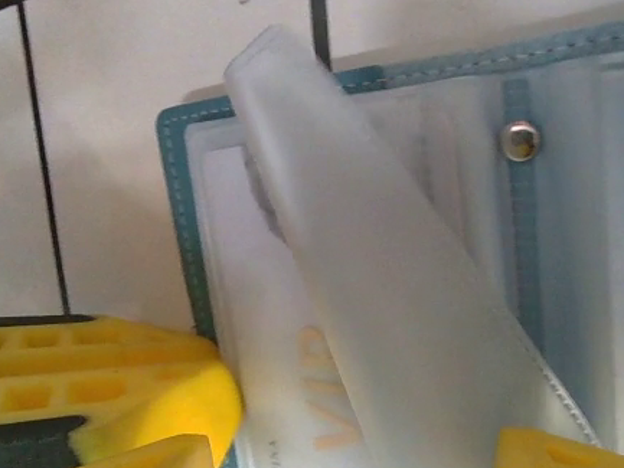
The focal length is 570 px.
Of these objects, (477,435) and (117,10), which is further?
(117,10)

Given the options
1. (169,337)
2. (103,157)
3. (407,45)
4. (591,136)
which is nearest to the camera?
(591,136)

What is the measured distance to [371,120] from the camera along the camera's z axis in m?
0.103

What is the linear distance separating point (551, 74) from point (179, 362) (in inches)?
3.65

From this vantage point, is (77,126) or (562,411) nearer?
(562,411)

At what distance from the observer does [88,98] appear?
15.8 cm

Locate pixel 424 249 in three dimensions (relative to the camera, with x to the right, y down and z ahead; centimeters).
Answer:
(1.9, 0.3, 9.4)

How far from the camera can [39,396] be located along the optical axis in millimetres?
108

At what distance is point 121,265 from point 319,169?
0.085 meters

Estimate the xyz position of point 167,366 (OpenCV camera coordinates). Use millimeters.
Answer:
(-30, 28, 121)

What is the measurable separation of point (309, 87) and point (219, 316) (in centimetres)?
5.6

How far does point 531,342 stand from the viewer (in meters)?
0.092

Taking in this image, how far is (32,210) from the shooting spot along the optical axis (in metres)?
0.180

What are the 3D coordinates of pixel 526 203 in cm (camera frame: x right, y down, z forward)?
(3.4, -0.5, 8.9)

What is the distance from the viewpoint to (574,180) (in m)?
0.085

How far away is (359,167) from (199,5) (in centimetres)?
6.4

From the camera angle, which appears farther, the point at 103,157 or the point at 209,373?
the point at 103,157

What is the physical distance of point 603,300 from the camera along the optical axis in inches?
3.33

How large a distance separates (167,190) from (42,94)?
0.060 m

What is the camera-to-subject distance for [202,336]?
141mm

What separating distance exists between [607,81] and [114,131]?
0.119m

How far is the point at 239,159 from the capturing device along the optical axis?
0.375 ft

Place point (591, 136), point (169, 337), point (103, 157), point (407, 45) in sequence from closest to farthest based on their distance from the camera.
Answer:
point (591, 136), point (407, 45), point (169, 337), point (103, 157)
